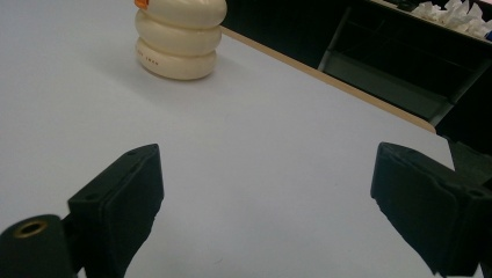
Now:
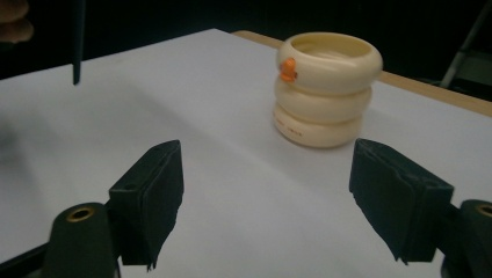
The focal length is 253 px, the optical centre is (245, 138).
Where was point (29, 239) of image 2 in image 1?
out of view
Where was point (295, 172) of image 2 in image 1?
[151, 95]
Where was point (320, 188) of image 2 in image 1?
[171, 108]
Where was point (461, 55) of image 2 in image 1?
[328, 53]
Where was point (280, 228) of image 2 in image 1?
[124, 132]
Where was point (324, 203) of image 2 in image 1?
[171, 118]
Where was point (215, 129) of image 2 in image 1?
[73, 55]
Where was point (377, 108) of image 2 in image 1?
[238, 62]
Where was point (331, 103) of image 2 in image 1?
[184, 35]
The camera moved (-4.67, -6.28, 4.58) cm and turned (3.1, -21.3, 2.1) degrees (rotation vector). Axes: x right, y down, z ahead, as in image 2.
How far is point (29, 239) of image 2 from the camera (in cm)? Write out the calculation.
Match in image 1: out of view, so can't triangulate
Depth by eye ~ 19.4 cm
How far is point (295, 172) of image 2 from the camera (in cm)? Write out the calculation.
Match in image 1: (151, 95)
Lens distortion: small
With the camera's turn undone = (151, 95) rotated by (-3.1, 21.3, -2.1) degrees = (248, 113)
Disparity in y = 113 - 172 = -59 px
Pixels from centre = 113 - 138 = -25 px
Depth = (focal length * move down - pixels from centre * move ahead) / disparity = (253 * (-6.28) - (-25) * 4.58) / (-59) = (-1588.84 - (-114.5)) / (-59) = -1474.34 / (-59) = 25.0 cm
